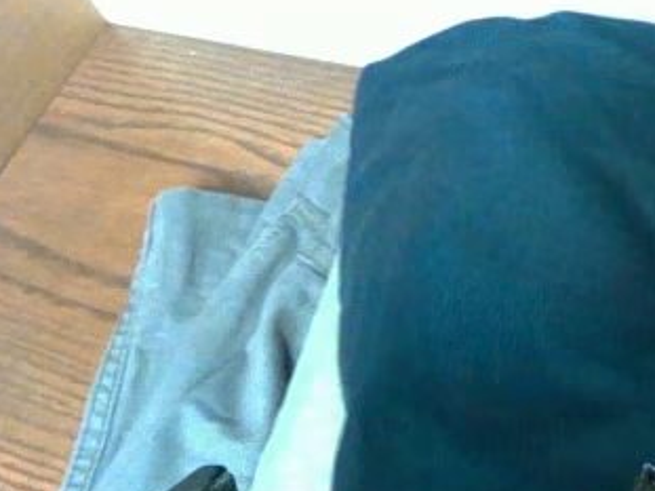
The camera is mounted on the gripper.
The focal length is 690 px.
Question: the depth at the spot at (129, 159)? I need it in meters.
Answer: 0.362 meters.

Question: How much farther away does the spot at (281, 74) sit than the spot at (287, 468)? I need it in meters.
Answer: 0.158 meters.

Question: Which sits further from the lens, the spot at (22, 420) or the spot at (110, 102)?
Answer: The spot at (110, 102).

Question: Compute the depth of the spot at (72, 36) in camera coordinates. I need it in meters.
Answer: 0.405 meters.

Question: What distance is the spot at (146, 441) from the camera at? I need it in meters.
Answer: 0.242 meters.

